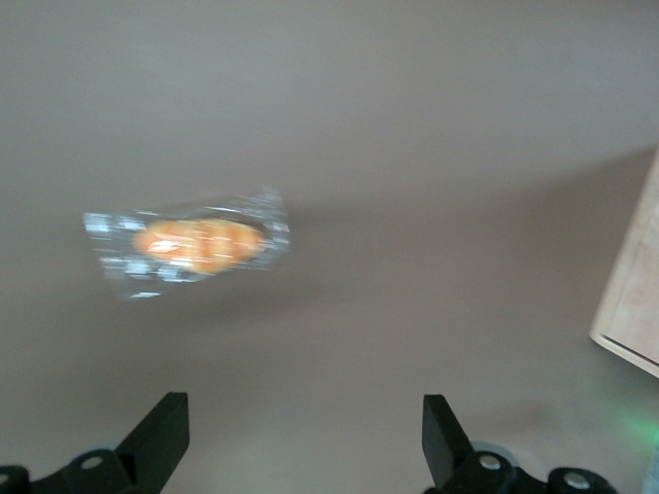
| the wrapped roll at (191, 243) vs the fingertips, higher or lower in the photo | higher |
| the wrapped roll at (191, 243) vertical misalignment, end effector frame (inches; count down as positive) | -0.5 |
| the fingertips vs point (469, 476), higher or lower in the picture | higher |
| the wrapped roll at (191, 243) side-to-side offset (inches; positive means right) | -5.9 |
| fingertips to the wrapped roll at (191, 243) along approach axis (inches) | 12.2 |
